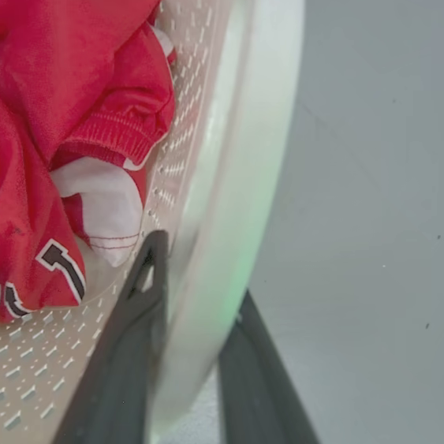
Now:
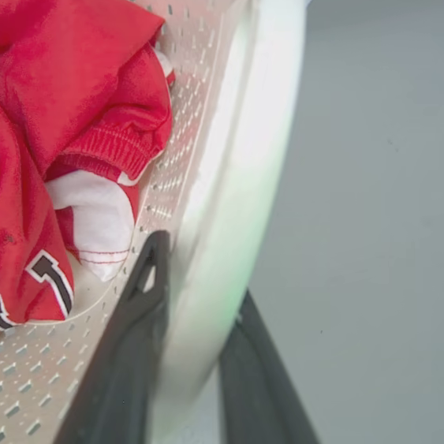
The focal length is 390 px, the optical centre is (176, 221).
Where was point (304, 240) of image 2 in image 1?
[384, 197]
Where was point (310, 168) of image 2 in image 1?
[384, 64]
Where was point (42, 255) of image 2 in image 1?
moved
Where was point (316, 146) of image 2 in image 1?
[392, 21]
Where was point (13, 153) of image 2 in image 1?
moved
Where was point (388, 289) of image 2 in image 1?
out of view
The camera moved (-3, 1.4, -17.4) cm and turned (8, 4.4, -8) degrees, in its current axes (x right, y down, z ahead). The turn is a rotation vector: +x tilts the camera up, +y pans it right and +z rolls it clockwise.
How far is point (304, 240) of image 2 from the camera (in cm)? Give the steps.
In image 1: (384, 197)
Lens distortion: small
Corrected for the turn = (384, 197) rotated by (-8, -4.4, 8) degrees = (346, 278)
Disparity in x = 346 − 304 = 42 px
Pixels from centre = 346 − 176 = 170 px
Depth = (focal length × move right − pixels from centre × move ahead) / disparity = (390 × (-3) − 170 × (-17.4)) / 42 = (-1170 − (-2958)) / 42 = 1788 / 42 = 42.6 cm
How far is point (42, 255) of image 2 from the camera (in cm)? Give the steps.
In image 1: it moved, so can't triangulate
Depth ≈ 19.8 cm
